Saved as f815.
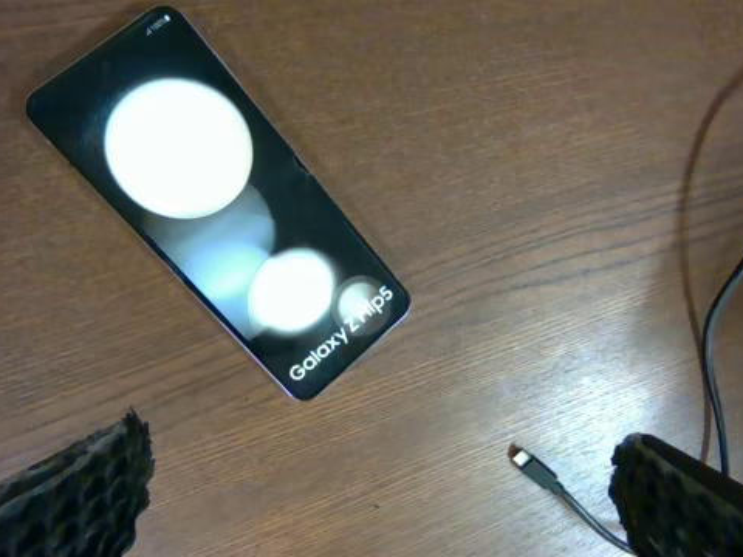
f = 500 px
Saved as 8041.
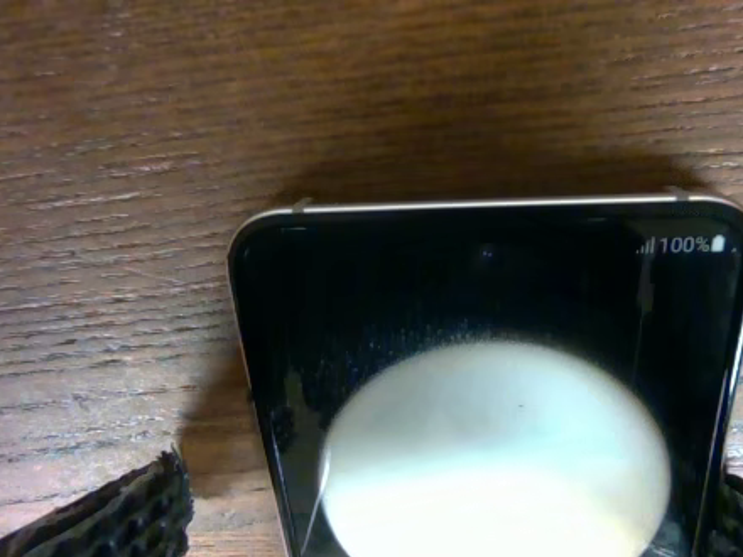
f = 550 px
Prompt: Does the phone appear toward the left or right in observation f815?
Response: left

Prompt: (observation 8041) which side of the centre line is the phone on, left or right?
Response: right

